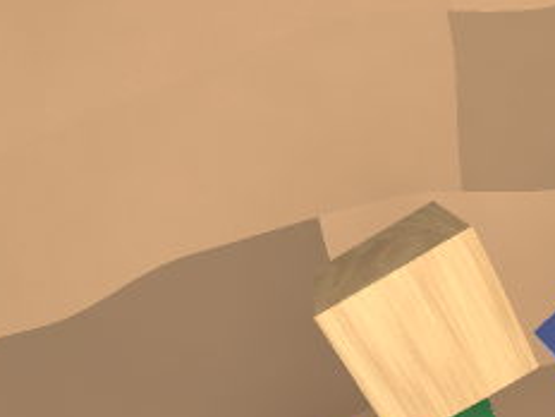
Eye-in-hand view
I want the one farther from the camera, the cube at pixel <422, 322> or point <168, 252>.
Answer:
Point <168, 252>
Estimate depth: point <171, 77>.
Answer:
4.6 in
So which is further, point <482, 317> or point <415, 49>?
Answer:
Point <415, 49>
What is the depth value of point <226, 101>?
Answer:
4.6 in
How far is the cube at pixel <422, 322> away from point <156, 233>?
Answer:
2.6 in
I want to know how far point <508, 262> is from the camera.
Answer:
4.6 in
Point <156, 233> is how far from the camera?
Answer:
4.9 in
Measure the straight-line distance from point <171, 77> to point <226, 101>.
Answer:
0.6 in
